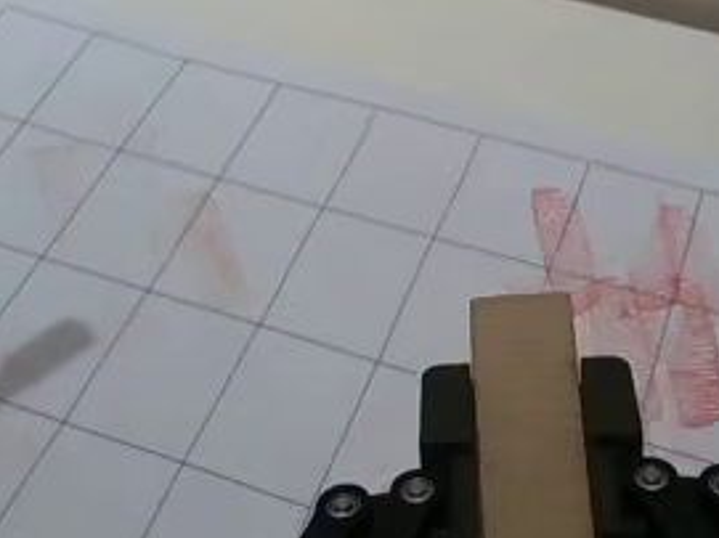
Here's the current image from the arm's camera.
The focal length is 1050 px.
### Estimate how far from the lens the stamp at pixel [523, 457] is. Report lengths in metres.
~0.160 m

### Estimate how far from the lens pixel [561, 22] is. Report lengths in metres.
~0.316 m

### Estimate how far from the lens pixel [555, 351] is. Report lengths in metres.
~0.165 m

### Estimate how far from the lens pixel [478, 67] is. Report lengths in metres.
~0.308 m

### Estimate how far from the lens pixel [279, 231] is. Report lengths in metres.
~0.289 m

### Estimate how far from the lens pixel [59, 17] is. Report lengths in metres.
~0.338 m

